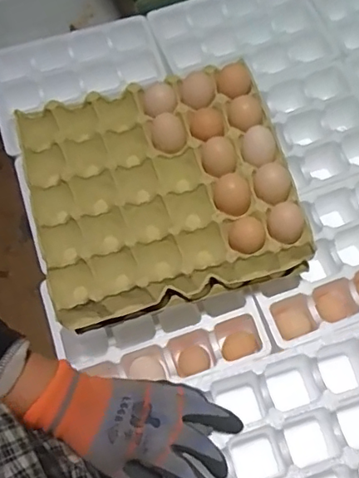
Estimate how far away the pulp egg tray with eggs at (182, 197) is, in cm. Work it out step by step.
Opposite edges: (35, 229), (286, 160)
Real span ≈ 30.8 cm
Span in the image = √((286 - 35)² + (229 - 160)²) = 260 px
Focal length ≈ 500 px
Depth = focal length · real span / span in the image = 500 · 30.8 / 260 = 59.2 cm
